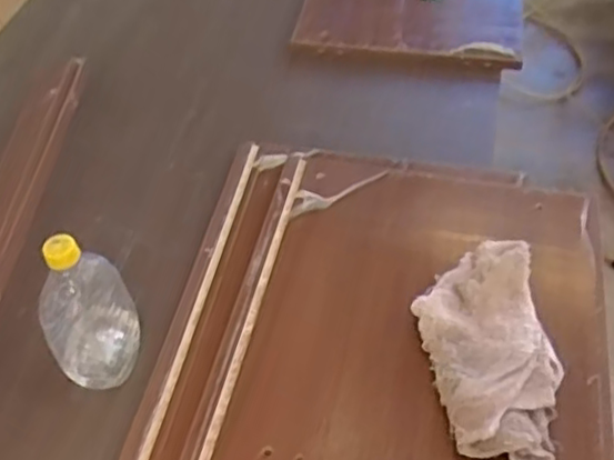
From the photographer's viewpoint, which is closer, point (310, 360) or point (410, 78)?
point (310, 360)

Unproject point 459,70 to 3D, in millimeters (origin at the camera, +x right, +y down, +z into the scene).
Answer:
(227, -238, 1080)

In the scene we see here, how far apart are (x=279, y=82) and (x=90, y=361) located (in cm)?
54.7

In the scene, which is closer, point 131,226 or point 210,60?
point 131,226

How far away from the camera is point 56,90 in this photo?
3.307ft

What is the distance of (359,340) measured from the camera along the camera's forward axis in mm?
784

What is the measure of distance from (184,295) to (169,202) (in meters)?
0.156

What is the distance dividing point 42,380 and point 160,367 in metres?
0.123

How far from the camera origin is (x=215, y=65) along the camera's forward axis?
3.832 feet

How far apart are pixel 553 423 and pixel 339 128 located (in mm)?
584

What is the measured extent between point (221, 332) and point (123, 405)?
12.5 cm

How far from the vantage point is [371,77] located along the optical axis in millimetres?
1093

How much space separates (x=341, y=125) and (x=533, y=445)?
1.976 ft

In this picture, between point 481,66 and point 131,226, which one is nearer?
point 131,226

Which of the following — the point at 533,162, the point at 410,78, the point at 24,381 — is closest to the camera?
the point at 24,381

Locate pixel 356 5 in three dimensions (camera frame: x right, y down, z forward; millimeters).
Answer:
(79, -357, 1145)

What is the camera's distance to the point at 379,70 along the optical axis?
3.582 ft

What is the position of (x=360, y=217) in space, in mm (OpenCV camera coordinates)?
(65, -16, 878)

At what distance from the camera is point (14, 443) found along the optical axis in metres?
0.704

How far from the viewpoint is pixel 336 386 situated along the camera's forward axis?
74.0cm

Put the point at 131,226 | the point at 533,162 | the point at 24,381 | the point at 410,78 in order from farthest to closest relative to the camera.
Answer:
1. the point at 533,162
2. the point at 410,78
3. the point at 131,226
4. the point at 24,381

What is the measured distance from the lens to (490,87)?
1.061m

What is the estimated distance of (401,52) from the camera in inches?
43.17
